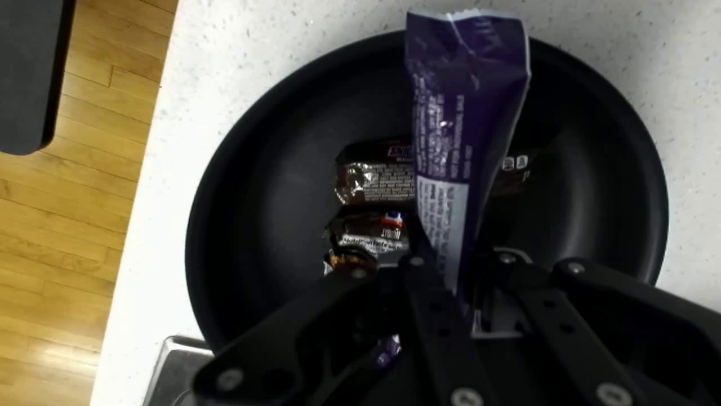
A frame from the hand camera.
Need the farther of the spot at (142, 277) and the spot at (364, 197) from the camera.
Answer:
The spot at (142, 277)
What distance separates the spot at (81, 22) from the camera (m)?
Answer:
1.001 metres
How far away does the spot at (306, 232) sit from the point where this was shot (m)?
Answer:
0.287 metres
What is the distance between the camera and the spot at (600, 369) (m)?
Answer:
0.075 metres
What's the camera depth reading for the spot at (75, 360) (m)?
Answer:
1.390 metres
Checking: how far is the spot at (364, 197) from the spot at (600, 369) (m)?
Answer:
0.188 metres
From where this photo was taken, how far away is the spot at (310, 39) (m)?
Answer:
0.243 metres
